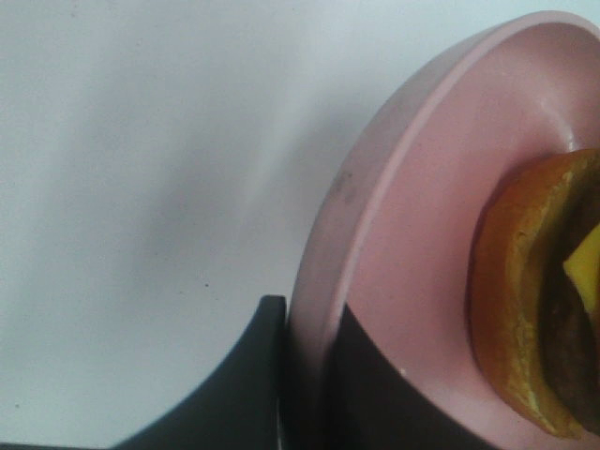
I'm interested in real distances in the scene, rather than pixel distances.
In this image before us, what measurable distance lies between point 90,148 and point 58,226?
0.034 m

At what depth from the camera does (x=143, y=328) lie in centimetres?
20.6

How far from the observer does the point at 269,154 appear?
0.236 meters

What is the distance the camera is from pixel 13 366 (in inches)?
7.17

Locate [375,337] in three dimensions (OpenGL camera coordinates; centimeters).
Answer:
(2.2, -3.8, -13.7)

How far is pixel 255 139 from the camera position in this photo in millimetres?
231

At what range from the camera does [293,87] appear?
0.241m

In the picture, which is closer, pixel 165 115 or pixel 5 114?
pixel 5 114

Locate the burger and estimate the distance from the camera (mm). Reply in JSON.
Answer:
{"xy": [539, 300], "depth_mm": 142}

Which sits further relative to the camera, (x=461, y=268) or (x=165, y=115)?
(x=165, y=115)

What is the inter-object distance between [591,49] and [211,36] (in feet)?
0.499

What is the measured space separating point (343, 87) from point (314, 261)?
17.8cm

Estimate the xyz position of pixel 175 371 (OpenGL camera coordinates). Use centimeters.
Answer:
(-5.7, -7.5, -21.5)

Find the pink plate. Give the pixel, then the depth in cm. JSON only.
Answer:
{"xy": [403, 235], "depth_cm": 14.4}

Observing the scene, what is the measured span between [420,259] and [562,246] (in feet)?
0.139

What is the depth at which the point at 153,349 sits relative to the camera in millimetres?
209

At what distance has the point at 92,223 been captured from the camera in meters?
0.194

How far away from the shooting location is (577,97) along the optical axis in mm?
164

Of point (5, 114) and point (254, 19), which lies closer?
point (5, 114)
